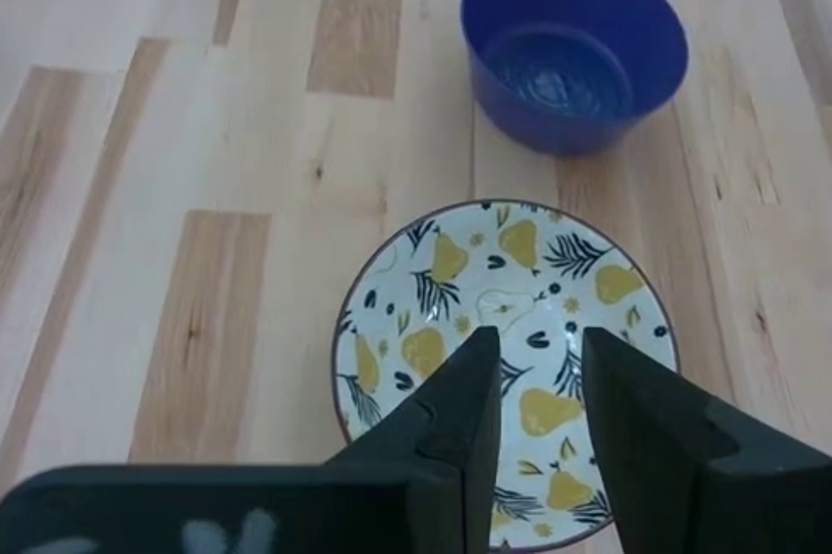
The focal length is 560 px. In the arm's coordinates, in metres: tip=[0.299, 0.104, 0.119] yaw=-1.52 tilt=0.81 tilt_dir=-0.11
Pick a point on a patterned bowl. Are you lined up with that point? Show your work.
Patterned bowl: pixel (495, 263)
Going straight down, the gripper lands at: (457, 429)
Error right in the image ≈ 0.010 m
Error up in the image ≈ 0.065 m
Image right, in the arm's axes = (cos(yaw), sin(yaw)) = (cos(-1.52), sin(-1.52)) = (0.051, -0.999)
Image up, in the arm's axes = (-sin(yaw), cos(yaw)) = (0.999, 0.051)
Move = error right × image right + error up × image up = 0.010 × (0.051, -0.999) + 0.065 × (0.999, 0.051) = (0.065, -0.007) m
New position = tip + move = (0.299, 0.104) + (0.065, -0.007) = (0.364, 0.097) m
Length of the move = √(0.065² + (-0.007)²) = 0.065 m
Lined up (within 0.02 m)? 0.065 ≥ 0.02, so no
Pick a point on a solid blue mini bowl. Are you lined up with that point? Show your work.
Solid blue mini bowl: pixel (575, 34)
Going straight down, the gripper lands at: (457, 429)
Error right in the image ≈ 0.065 m
Error up in the image ≈ 0.230 m
Image right, in the arm's axes = (cos(yaw), sin(yaw)) = (cos(-1.52), sin(-1.52)) = (0.051, -0.999)
Image up, in the arm's axes = (-sin(yaw), cos(yaw)) = (0.999, 0.051)
Move = error right × image right + error up × image up = 0.065 × (0.051, -0.999) + 0.230 × (0.999, 0.051) = (0.233, -0.053) m
New position = tip + move = (0.299, 0.104) + (0.233, -0.053) = (0.532, 0.051) m
Length of the move = √(0.233² + (-0.053)²) = 0.239 m
Lined up (within 0.02 m)? 0.239 ≥ 0.02, so no
